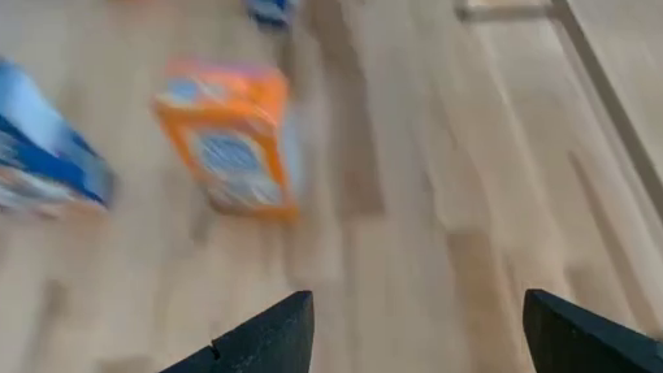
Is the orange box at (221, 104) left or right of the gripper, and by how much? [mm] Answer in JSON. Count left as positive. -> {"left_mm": 106}
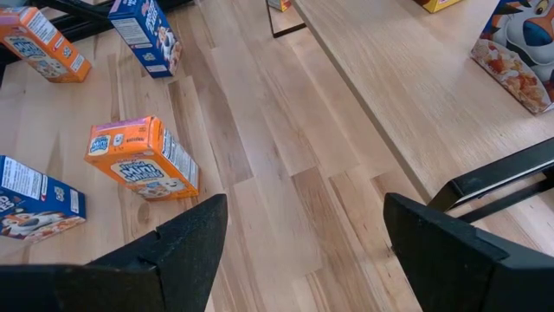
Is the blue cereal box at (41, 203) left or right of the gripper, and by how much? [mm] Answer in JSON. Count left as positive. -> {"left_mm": 285}
